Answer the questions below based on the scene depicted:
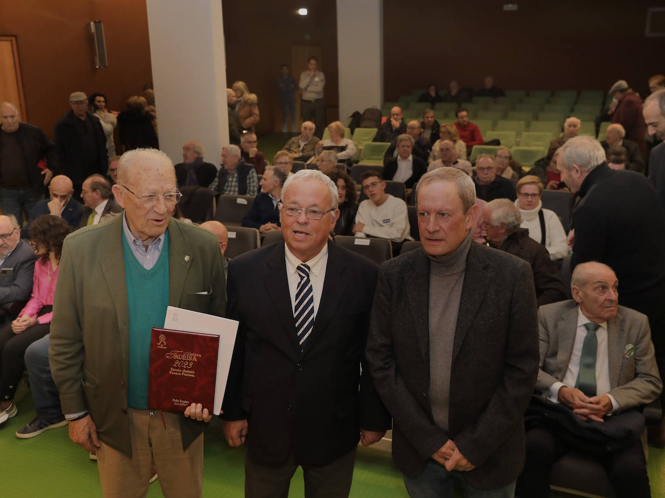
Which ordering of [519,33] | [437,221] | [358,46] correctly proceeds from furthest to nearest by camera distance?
[519,33], [358,46], [437,221]

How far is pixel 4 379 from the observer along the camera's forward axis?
3.53m

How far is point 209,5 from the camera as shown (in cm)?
707

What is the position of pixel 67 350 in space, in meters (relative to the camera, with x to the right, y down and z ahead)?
(-0.84, 0.32, 1.88)

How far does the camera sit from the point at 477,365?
1668 mm

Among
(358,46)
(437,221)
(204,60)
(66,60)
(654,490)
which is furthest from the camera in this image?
(358,46)

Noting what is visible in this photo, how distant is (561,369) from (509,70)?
13.1 meters

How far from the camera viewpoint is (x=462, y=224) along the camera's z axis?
1677 mm

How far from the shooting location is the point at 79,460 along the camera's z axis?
10.5 ft

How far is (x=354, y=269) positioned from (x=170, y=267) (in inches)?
22.8

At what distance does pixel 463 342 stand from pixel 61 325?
4.02ft

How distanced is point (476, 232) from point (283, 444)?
2.69 meters

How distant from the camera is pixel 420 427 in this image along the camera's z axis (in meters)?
1.71

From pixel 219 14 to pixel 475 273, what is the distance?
258 inches

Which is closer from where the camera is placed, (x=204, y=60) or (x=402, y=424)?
(x=402, y=424)

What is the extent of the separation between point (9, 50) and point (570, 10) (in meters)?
11.6

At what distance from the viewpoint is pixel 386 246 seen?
4.20 meters

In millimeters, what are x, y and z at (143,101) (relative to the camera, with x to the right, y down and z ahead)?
(-2836, -2214, 8965)

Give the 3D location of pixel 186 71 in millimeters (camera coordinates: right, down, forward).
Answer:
(-1803, -2195, 7373)

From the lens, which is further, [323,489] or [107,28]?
[107,28]

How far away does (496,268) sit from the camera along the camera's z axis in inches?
66.3

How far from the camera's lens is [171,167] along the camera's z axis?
190 centimetres
